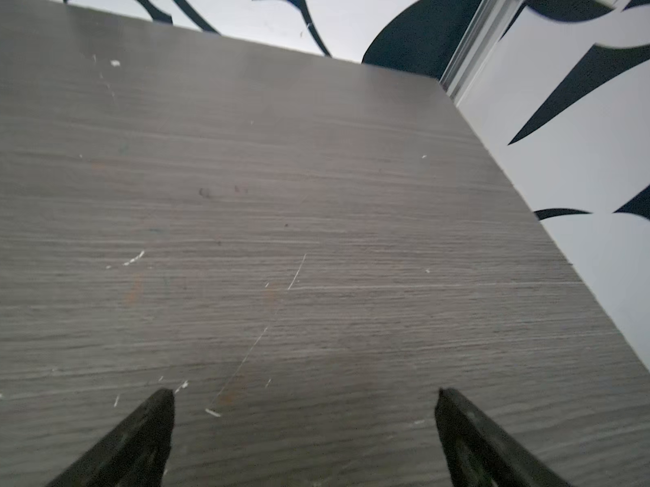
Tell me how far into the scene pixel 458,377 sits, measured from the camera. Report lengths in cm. ~16.1 centimeters.
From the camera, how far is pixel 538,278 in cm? ~23.2 centimeters.
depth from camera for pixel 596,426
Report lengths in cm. ~16.8 centimeters.
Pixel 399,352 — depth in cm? ~16.0 centimeters.
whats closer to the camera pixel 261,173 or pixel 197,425 Pixel 197,425.
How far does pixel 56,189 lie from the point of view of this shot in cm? ~16.0 centimeters.
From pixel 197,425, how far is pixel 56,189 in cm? ~16.1 centimeters.
